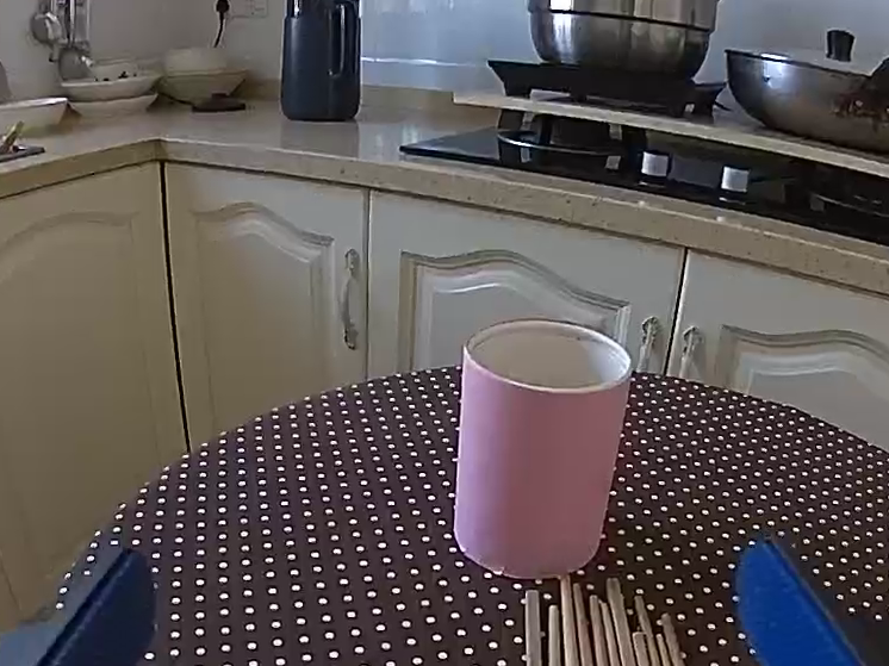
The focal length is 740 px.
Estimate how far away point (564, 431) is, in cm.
32.6
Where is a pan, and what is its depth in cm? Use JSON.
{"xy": [837, 105], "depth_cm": 74.4}
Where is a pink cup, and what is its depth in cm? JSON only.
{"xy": [538, 449], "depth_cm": 33.0}
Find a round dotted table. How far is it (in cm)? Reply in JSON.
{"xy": [316, 620], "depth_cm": 32.5}
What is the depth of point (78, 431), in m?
1.067
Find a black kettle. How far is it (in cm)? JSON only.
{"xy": [321, 58], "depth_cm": 119.3}
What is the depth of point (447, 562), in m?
0.370
